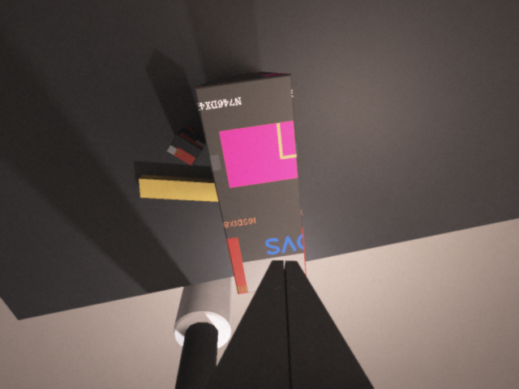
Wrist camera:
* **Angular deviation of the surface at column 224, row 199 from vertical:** 90°
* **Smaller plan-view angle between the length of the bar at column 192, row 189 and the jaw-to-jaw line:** 4°
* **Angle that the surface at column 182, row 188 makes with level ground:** 0°
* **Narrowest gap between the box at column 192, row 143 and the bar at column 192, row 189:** 3.3 cm
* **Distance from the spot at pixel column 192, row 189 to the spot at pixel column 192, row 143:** 7.6 cm
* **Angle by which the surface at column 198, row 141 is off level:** 90°
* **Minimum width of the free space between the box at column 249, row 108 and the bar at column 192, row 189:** 0.5 cm
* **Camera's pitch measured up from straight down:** 24°
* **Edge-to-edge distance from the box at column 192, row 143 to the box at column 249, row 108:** 2.4 cm
